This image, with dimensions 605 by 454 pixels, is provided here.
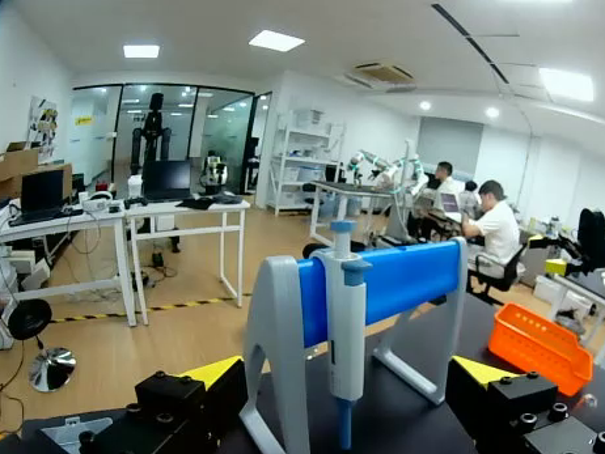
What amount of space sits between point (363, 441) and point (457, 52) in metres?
3.423

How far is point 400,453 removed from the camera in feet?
0.877

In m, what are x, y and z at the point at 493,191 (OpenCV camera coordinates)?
(1.623, -0.356, 1.992)

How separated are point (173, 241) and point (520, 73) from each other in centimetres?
428.0

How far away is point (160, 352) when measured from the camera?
134.3 centimetres

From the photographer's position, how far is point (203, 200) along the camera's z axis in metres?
1.683

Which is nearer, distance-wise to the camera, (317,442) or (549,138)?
(317,442)

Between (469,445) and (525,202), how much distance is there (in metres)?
5.395

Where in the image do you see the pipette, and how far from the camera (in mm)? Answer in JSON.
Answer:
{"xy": [347, 323], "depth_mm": 190}

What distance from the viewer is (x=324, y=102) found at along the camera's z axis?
187.34 inches

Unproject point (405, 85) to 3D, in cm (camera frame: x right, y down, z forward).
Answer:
(164.1, -248.3, 409.9)

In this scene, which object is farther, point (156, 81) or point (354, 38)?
point (156, 81)

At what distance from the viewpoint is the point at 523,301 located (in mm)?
2391

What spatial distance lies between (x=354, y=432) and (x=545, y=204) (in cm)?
517.9

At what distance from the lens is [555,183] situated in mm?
3245

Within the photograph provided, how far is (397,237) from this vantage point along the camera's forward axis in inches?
116.16

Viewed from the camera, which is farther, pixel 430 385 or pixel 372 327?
pixel 372 327

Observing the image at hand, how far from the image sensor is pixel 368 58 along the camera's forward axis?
3.266 m
